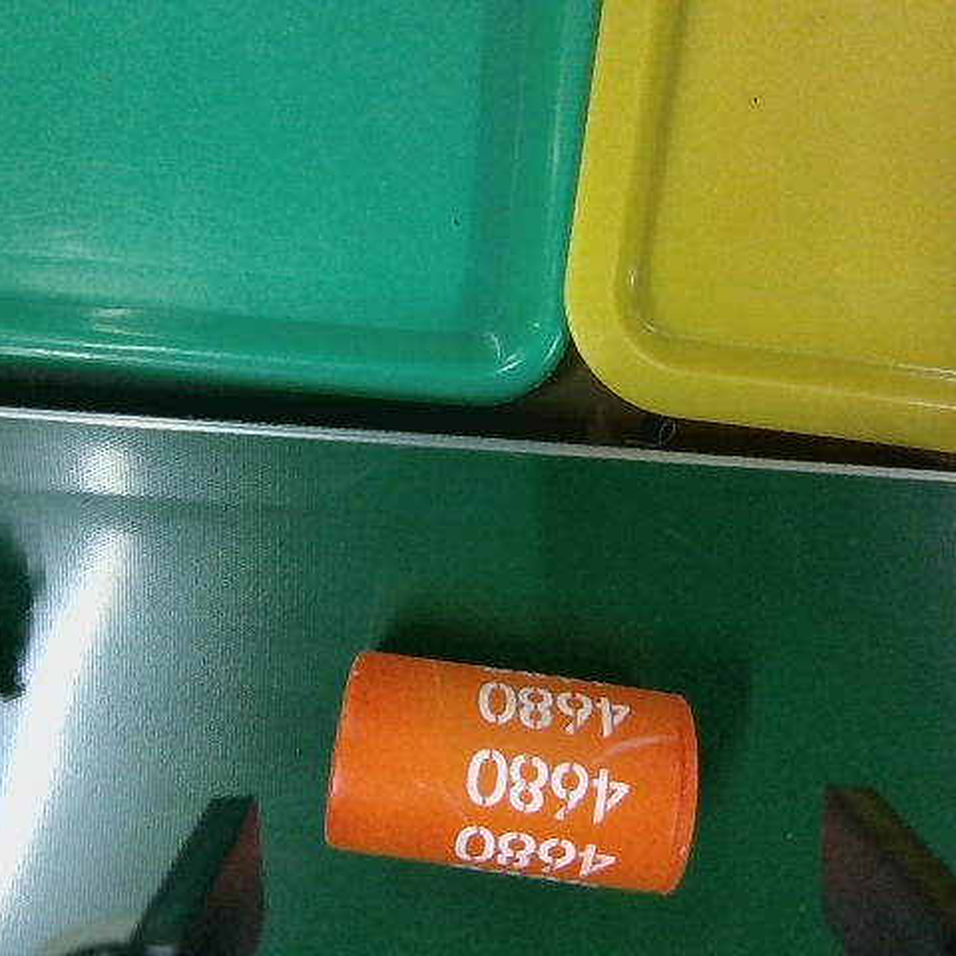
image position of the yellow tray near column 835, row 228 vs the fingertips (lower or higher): higher
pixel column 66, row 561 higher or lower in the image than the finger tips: higher
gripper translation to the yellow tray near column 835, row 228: right 0.103 m; up 0.121 m; forward 0.143 m
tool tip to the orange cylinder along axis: 0.042 m
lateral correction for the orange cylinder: left 0.008 m
